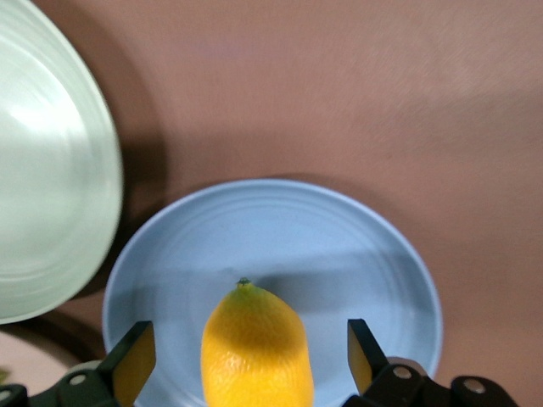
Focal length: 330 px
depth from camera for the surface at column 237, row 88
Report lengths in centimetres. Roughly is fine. Around 18 cm.
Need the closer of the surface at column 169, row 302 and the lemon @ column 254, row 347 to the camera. The lemon @ column 254, row 347.
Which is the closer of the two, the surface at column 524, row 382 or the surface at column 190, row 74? The surface at column 190, row 74.
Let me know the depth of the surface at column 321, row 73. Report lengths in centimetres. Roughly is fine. Around 18 cm.
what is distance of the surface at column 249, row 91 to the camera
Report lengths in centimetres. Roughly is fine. Around 18 cm.
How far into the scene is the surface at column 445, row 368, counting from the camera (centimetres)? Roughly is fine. Around 23 cm.
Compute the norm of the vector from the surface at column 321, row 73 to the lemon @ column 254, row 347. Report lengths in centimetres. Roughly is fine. Around 15 cm.
